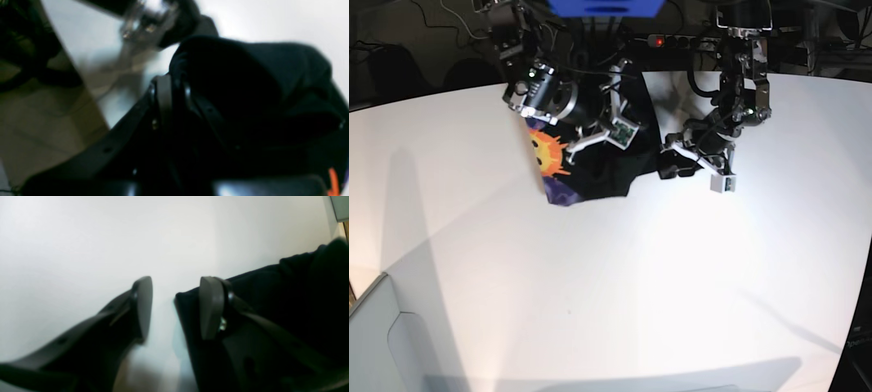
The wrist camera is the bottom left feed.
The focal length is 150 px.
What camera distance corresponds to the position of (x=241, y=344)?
3.10 inches

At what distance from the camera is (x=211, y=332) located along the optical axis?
91mm
